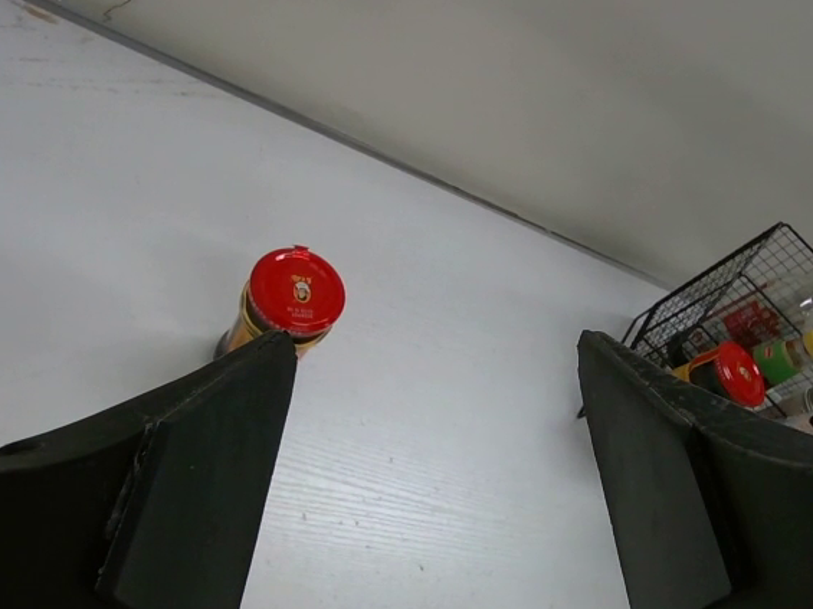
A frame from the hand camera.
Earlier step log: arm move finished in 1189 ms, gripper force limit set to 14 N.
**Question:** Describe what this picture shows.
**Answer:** Two dark gripper fingers extend over a white surface with a red-lidded jar standing on it, while a black wire basket holding more containers sits at the right near a pale wall.

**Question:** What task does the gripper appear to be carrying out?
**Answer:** Reaching for a jar

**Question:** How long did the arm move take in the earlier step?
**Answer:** 1189 ms

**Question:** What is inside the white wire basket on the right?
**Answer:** The wire basket is black, not white, and it holds several containers, including one with a red lid.

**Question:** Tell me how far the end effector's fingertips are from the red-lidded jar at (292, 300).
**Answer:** around 24.3 cm

